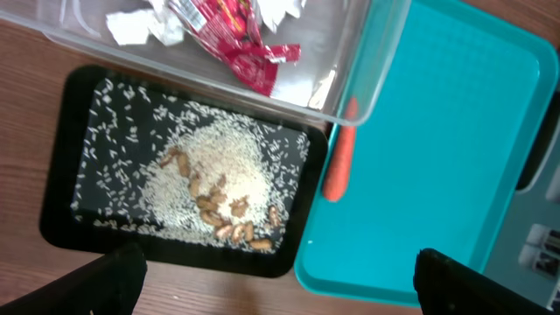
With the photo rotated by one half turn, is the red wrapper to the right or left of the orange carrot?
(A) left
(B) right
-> B
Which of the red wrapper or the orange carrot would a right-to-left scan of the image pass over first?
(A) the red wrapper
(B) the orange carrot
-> B
